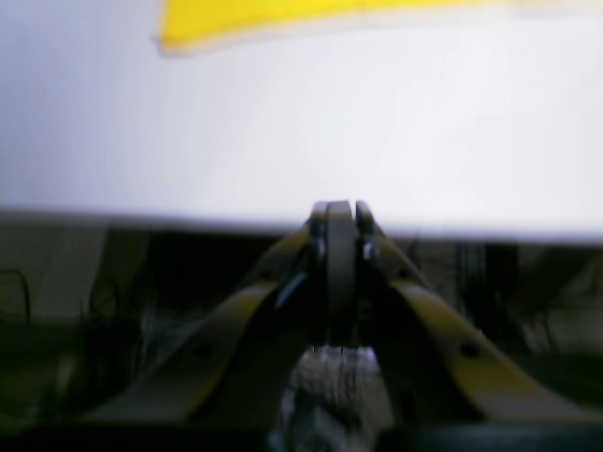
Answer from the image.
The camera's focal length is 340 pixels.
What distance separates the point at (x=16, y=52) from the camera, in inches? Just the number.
10.5
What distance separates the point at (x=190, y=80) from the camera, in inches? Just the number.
8.9
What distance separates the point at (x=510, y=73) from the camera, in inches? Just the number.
7.1
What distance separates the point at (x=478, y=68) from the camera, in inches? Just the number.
7.3
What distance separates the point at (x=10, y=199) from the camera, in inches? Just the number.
9.1
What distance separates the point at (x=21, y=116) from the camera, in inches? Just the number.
9.8
